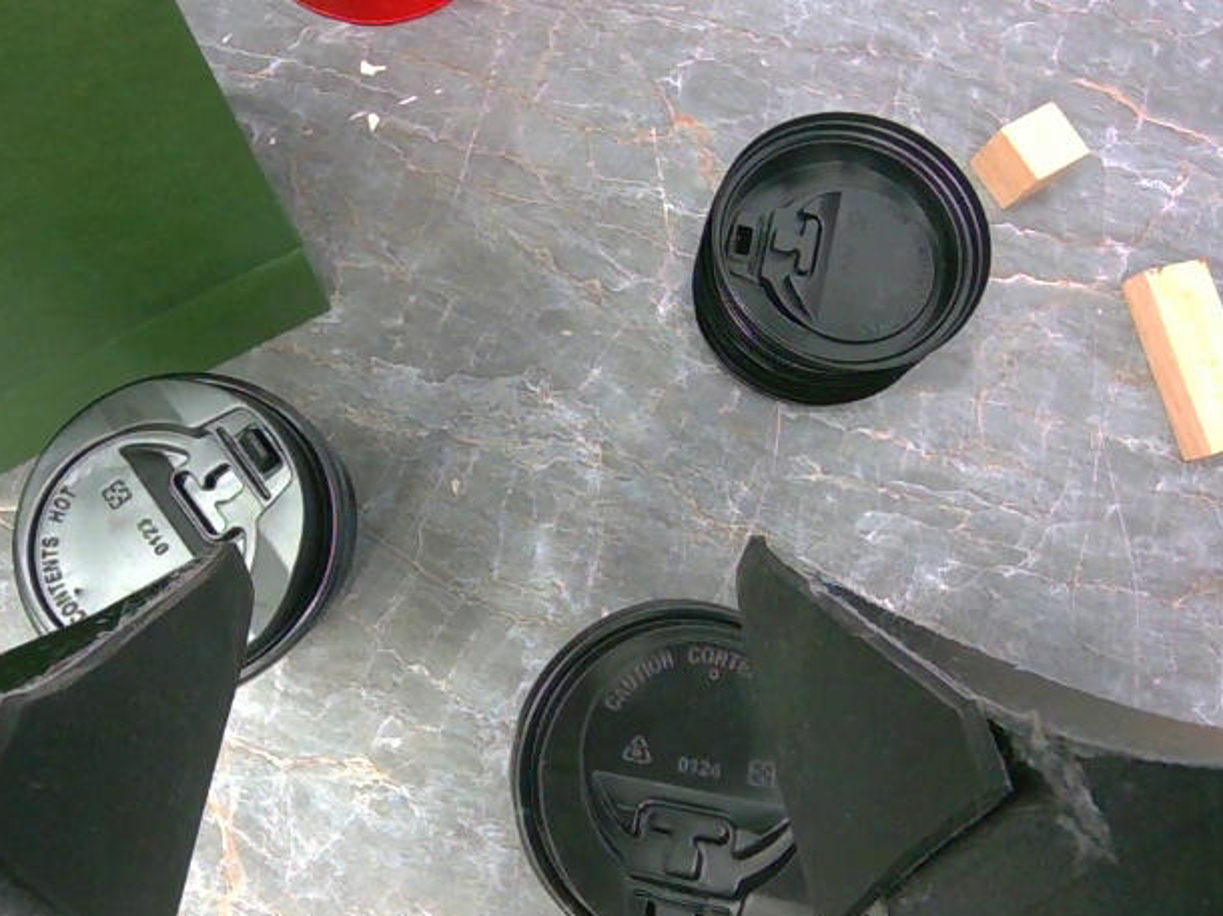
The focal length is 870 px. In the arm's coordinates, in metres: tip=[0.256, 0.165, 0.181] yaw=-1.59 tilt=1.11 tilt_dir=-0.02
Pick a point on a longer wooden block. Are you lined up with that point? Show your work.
Longer wooden block: at (1187, 335)
Spot straight below the gripper: (495, 617)
Gap right in the image ≈ 0.265 m
Gap up in the image ≈ 0.103 m
Image right, in the arm's axes = (cos(yaw), sin(yaw)) = (cos(-1.59), sin(-1.59)) = (-0.019, -1.000)
Image up, in the arm's axes = (-sin(yaw), cos(yaw)) = (1.000, -0.019)
Move = gap right × image right + gap up × image up = 0.265 × (-0.019, -1.000) + 0.103 × (1.000, -0.019) = (0.098, -0.267) m
Target = tip + move = (0.256, 0.165) + (0.098, -0.267) = (0.354, -0.102) m
Distance to move = √(0.098² + (-0.267)²) = 0.284 m
Lined up (within 0.02 m)? 0.284 ≥ 0.02, so no
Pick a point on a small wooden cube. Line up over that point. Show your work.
Small wooden cube: at (1039, 145)
Spot straight below the gripper: (495, 617)
Gap right in the image ≈ 0.211 m
Gap up in the image ≈ 0.177 m
Image right, in the arm's axes = (cos(yaw), sin(yaw)) = (cos(-1.59), sin(-1.59)) = (-0.019, -1.000)
Image up, in the arm's axes = (-sin(yaw), cos(yaw)) = (1.000, -0.019)
Move = gap right × image right + gap up × image up = 0.211 × (-0.019, -1.000) + 0.177 × (1.000, -0.019) = (0.173, -0.214) m
Target = tip + move = (0.256, 0.165) + (0.173, -0.214) = (0.429, -0.049) m
Distance to move = √(0.173² + (-0.214)²) = 0.275 m
Lined up to begin with (within 0.02 m)? 0.275 ≥ 0.02, so no
